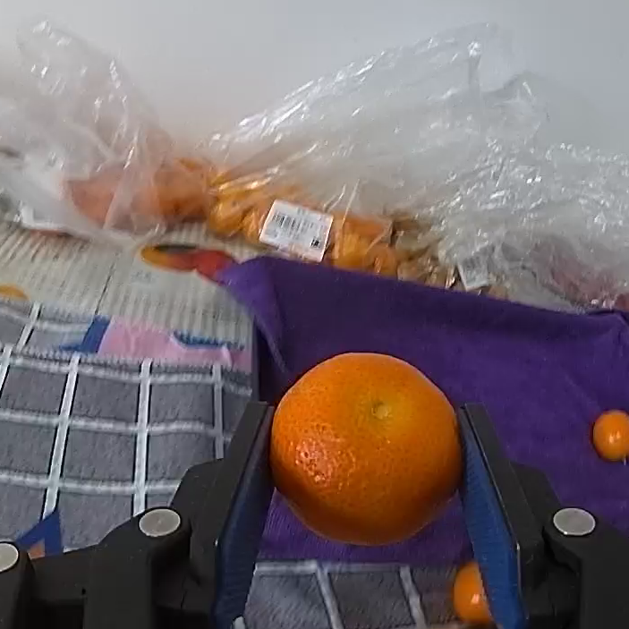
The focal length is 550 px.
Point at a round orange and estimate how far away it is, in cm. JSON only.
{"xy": [366, 458], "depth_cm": 9.6}
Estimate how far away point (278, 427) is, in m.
0.10
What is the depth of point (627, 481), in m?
0.33
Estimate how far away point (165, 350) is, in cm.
31.5
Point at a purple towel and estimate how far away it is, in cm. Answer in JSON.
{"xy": [545, 373], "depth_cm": 41.8}
